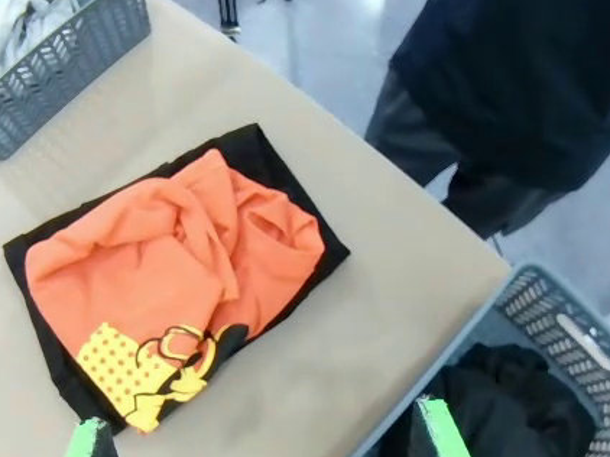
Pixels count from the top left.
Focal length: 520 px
Question: From where the camera stands, is the spot at (234, 376) or the spot at (599, 326) closer?
Answer: spot at (599, 326)

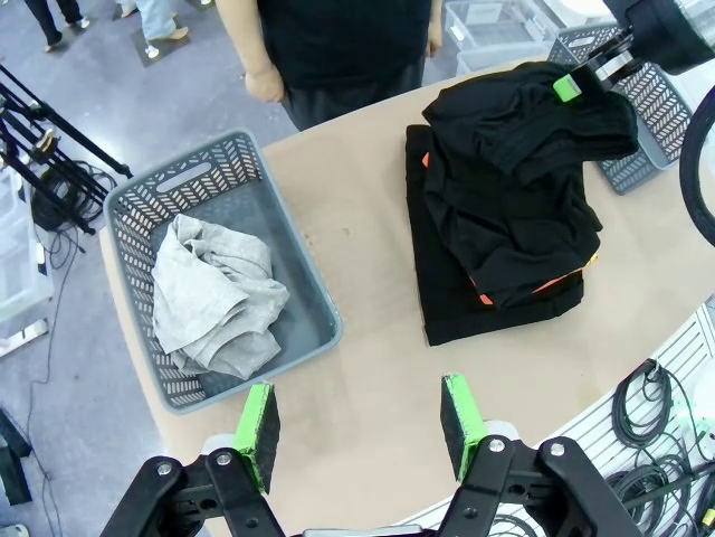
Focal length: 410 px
Question: From where the camera stands, is the spot at (6, 233) or the spot at (187, 177) closer?
Answer: spot at (187, 177)

